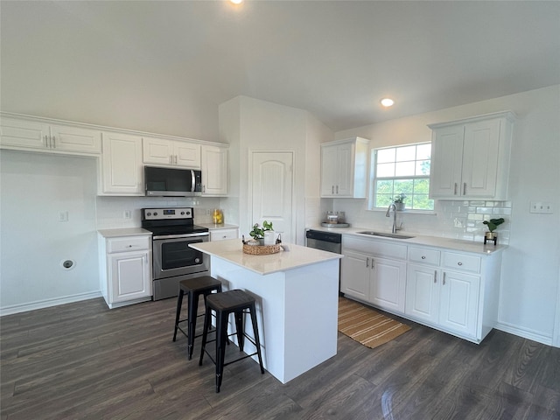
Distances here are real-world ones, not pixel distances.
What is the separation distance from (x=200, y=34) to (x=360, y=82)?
1.90 m

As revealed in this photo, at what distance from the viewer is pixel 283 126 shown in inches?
166

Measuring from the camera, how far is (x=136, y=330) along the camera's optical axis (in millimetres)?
2834

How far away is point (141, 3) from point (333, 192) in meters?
3.23

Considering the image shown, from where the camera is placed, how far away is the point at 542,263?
273 cm

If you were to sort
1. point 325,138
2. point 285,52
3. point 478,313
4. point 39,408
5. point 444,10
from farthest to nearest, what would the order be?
point 325,138, point 285,52, point 478,313, point 444,10, point 39,408

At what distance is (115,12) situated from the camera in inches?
111

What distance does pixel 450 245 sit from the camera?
2.86m

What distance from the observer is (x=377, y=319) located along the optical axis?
10.3 feet

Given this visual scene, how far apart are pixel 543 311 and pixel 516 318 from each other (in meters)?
0.25

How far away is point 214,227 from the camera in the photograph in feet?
13.4

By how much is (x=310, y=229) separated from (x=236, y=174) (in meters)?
1.41

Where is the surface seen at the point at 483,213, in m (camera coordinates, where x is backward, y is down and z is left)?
(-3.10, 0.04, -2.28)

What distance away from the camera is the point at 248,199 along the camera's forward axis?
4164 millimetres

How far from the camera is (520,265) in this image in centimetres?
286

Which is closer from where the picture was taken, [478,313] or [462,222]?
[478,313]

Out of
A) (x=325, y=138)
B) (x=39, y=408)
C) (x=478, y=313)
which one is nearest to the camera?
(x=39, y=408)

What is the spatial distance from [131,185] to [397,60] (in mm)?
3442

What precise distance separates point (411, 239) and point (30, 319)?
4.35 m

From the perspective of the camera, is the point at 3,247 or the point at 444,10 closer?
the point at 444,10

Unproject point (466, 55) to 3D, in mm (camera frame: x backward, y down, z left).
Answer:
(-2555, -1430, -1729)

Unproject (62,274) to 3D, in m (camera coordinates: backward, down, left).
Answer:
(-3.45, 0.80, 2.72)
